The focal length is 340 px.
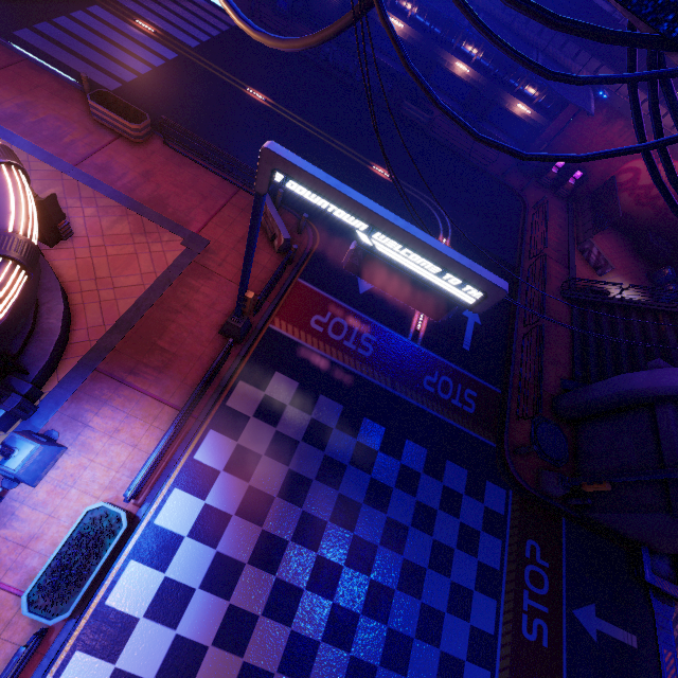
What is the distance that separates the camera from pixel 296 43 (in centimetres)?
630

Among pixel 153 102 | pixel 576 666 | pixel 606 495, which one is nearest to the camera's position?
pixel 576 666

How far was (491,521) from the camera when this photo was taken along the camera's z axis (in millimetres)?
12461

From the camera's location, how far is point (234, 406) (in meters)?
11.1

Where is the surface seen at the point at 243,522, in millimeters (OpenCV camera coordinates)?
(-2771, 5312, 9797)

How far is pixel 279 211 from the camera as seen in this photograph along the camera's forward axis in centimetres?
1527

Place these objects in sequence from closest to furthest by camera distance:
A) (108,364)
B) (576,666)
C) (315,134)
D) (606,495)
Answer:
(108,364) < (576,666) < (606,495) < (315,134)

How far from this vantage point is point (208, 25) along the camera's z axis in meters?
20.0

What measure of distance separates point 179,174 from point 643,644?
83.7 ft

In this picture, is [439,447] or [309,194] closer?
[309,194]

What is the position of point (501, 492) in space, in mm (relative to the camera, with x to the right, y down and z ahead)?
(6307, 5937, 13148)

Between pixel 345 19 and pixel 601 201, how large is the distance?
28.6m

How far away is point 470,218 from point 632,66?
52.4 ft

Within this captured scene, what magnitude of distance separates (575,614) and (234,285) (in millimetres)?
17115

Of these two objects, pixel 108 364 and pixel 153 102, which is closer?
pixel 108 364

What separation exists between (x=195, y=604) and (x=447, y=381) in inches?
447

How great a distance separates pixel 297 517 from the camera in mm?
10336

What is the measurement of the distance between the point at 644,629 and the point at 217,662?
604 inches

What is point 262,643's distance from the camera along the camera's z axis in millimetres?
8789

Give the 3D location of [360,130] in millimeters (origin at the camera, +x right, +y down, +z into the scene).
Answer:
(1325, -12703, 20688)

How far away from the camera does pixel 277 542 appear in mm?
9867

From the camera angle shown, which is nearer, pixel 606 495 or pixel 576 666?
pixel 576 666

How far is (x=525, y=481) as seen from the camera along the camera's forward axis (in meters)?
13.5
